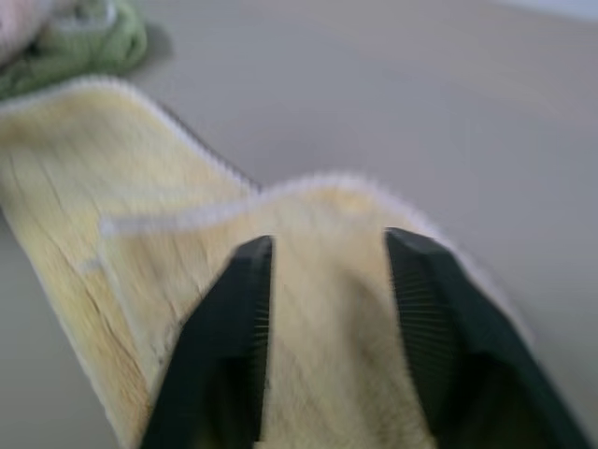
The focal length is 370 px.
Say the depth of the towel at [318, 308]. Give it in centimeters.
12.5 cm, roughly.
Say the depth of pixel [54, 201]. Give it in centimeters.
19.4 cm, roughly.
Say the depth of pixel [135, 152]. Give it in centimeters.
22.5 cm, roughly.
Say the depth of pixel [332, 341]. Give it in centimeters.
11.4 cm, roughly.
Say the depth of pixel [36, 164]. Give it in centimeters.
21.9 cm, roughly.
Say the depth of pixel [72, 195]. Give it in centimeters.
19.6 cm, roughly.
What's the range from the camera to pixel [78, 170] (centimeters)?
Around 21.5 cm.
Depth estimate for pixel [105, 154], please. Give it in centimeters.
Depth: 22.6 cm.
